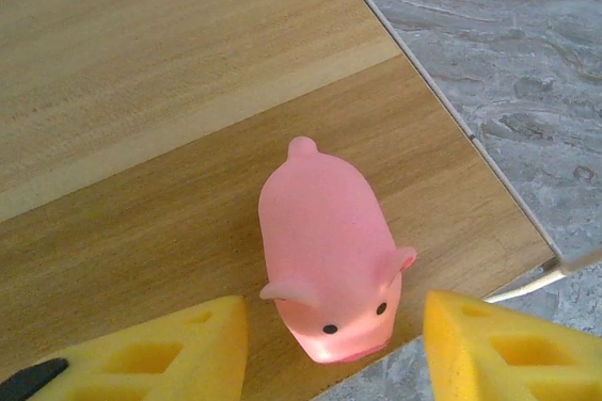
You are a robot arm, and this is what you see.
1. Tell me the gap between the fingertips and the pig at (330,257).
about 0.022 m
